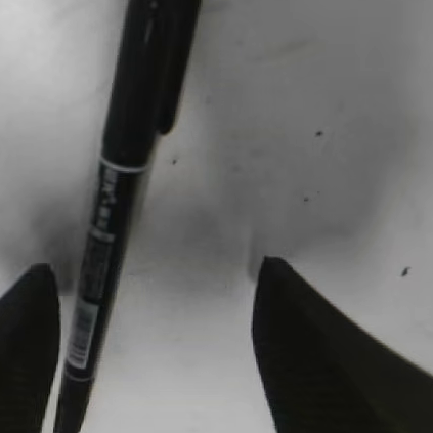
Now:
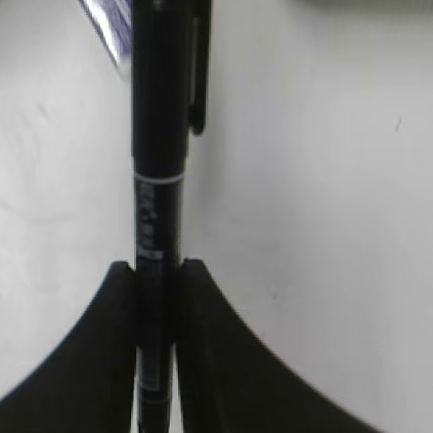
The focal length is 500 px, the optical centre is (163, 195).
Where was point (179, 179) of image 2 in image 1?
moved
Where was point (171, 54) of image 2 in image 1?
moved
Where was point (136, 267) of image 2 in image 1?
on the gripper
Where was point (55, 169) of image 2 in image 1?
out of view
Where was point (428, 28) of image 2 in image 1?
out of view
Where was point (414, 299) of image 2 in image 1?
out of view
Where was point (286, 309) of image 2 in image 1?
[353, 192]
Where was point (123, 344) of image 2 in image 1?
on the gripper
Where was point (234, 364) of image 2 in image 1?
on the gripper
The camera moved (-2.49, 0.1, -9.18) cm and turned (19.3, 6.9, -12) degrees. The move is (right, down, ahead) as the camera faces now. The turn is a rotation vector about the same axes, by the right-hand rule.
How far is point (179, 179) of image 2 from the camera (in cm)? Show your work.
Same point in image 1: it moved, so can't triangulate
Depth by eye ≈ 9.9 cm
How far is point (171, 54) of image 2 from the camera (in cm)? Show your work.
Same point in image 1: it moved, so can't triangulate
Depth by eye ≈ 8.5 cm
